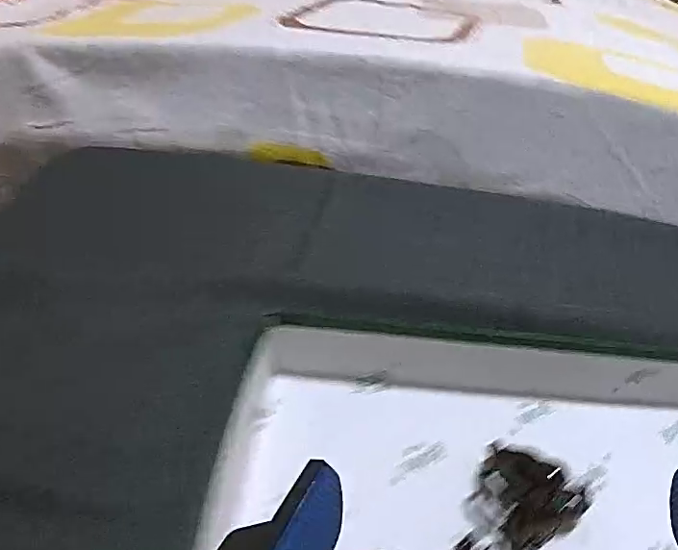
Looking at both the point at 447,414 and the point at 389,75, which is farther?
the point at 389,75

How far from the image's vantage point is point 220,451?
20.7 cm

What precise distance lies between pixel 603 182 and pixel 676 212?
0.072m

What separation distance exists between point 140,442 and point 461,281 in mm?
216

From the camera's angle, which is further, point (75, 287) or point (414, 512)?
point (75, 287)

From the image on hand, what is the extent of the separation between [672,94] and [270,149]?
1.213 feet

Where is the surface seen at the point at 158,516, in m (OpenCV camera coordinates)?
(-0.077, 0.091, 0.215)

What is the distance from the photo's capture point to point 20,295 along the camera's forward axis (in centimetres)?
32.1

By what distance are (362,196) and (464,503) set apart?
0.283 m

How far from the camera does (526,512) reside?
20.4cm

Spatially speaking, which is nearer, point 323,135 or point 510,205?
point 510,205

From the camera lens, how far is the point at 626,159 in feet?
1.475

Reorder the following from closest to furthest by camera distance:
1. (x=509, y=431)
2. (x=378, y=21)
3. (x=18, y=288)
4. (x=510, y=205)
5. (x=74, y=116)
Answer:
(x=509, y=431) < (x=18, y=288) < (x=510, y=205) < (x=74, y=116) < (x=378, y=21)

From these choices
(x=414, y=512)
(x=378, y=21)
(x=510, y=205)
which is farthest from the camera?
(x=378, y=21)

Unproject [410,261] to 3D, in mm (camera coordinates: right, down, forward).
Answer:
(46, -9, 381)

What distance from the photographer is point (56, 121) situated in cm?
56.9

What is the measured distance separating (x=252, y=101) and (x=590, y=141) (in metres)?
0.298

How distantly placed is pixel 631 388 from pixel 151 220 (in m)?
0.328

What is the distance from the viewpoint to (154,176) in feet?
1.569

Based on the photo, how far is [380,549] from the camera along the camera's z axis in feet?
0.667

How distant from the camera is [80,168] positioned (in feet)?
1.626

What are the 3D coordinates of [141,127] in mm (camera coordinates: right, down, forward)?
(-199, -142, 549)

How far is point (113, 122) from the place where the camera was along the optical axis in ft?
1.822
